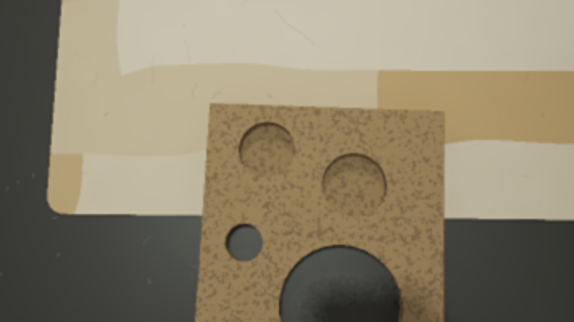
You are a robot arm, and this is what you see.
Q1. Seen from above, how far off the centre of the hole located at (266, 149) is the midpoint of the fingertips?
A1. 69 mm

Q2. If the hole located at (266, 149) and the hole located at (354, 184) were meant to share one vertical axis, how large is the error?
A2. 40 mm

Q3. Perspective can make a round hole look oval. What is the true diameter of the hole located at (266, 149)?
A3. 24 mm

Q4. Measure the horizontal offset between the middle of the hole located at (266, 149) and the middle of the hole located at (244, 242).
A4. 40 mm

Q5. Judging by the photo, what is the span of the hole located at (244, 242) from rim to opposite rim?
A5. 16 mm

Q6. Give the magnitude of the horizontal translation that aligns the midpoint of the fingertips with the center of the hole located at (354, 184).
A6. 57 mm

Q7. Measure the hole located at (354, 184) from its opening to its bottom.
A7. 7 mm

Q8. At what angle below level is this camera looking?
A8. 82°

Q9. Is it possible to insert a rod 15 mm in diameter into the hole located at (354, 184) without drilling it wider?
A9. yes

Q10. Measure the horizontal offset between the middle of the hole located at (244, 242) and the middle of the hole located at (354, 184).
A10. 52 mm

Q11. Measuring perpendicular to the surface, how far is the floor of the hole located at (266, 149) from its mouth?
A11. 7 mm

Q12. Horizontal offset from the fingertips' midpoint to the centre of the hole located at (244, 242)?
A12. 37 mm

